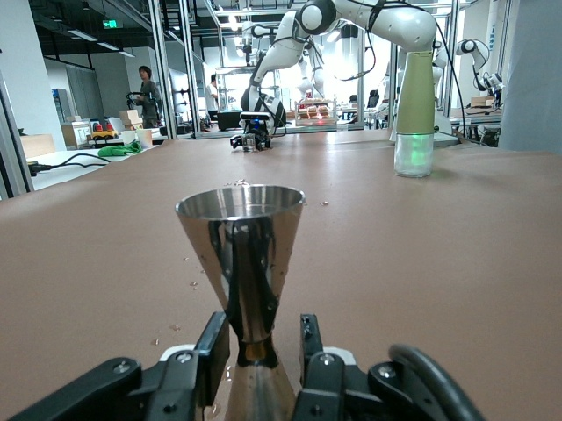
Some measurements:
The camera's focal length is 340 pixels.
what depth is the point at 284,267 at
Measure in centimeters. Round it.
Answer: 13 cm
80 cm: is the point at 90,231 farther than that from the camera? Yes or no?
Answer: No
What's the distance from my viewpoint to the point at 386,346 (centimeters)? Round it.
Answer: 22 cm
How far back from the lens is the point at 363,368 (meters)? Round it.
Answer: 0.20 m
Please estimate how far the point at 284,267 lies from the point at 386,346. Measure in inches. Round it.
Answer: 5 in
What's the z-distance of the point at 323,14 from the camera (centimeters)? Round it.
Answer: 104 cm
